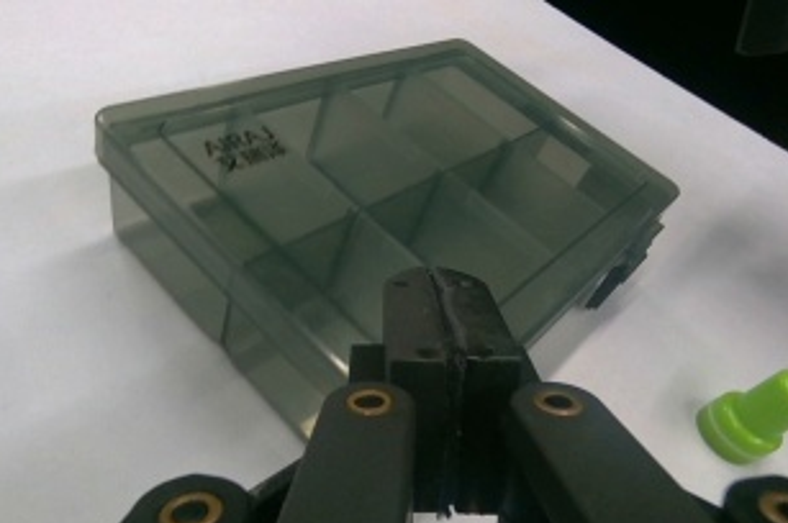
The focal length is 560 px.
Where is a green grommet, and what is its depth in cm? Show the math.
Location: (745, 421)
Edges: (750, 390), (779, 447)
Size in pixels = √((779 − 750)² + (447 − 390)²) = 64 px
Actual size ≈ 2.4 cm
Distance from the camera = focal length × actual size / size in pixels = 560 × 2.4 / 64 = 21.0 cm
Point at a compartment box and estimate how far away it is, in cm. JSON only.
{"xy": [316, 178], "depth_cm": 18.0}
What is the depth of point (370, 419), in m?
0.07
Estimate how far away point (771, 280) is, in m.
0.32
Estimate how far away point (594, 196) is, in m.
0.23
